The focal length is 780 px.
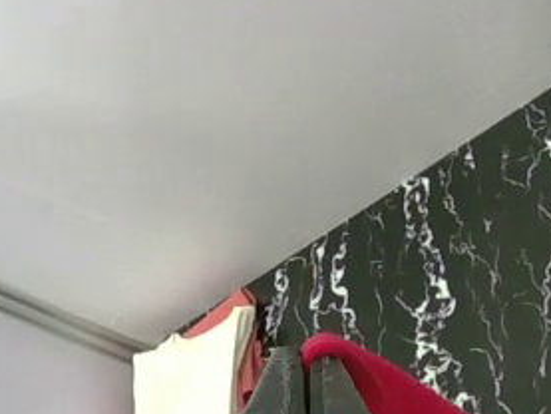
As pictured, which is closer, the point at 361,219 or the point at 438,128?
the point at 438,128

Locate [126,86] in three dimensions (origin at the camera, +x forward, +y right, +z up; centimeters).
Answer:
(85.4, -15.8, 12.7)

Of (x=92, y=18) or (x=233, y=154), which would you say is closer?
(x=92, y=18)

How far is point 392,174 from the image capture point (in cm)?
96.6

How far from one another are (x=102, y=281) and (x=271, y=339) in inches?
10.51

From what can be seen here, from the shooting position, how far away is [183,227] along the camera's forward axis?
1035mm

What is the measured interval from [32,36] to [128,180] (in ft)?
0.718

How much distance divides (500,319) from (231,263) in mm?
441

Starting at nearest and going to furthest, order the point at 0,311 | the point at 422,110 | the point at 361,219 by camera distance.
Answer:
the point at 422,110 < the point at 361,219 < the point at 0,311

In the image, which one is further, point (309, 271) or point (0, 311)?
point (0, 311)

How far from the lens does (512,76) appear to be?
0.853 metres

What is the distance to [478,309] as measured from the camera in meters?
0.786

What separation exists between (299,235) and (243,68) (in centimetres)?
29.0

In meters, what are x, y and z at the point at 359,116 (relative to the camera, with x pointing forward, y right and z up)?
(0.892, 0.096, 0.101)

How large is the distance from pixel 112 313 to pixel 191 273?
16.0 cm

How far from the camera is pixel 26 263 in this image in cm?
108.4

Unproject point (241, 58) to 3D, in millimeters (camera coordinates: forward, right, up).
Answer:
(829, -34, 153)

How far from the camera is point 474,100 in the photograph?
2.877 feet

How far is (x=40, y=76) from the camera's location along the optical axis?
84.1 centimetres

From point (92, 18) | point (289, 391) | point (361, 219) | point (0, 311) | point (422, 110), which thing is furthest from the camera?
point (0, 311)

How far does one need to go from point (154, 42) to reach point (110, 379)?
59.2 cm

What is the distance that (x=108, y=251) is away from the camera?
1068 mm

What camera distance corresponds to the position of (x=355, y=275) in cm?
96.1
